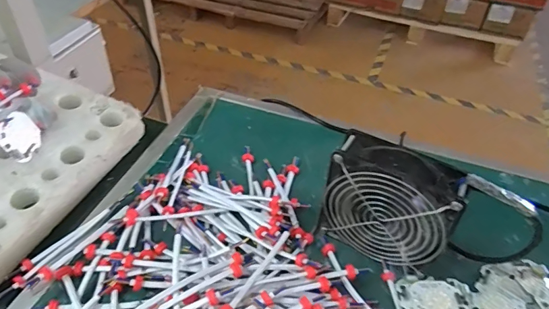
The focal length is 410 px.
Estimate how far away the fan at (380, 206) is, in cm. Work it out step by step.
Opposite edges: (328, 175), (456, 227)
Actual span ≈ 13.3 cm
Span in pixels = √((456 - 328)² + (227 - 175)²) = 138 px
Depth = focal length · actual span / span in pixels = 410 · 13.3 / 138 = 39.5 cm
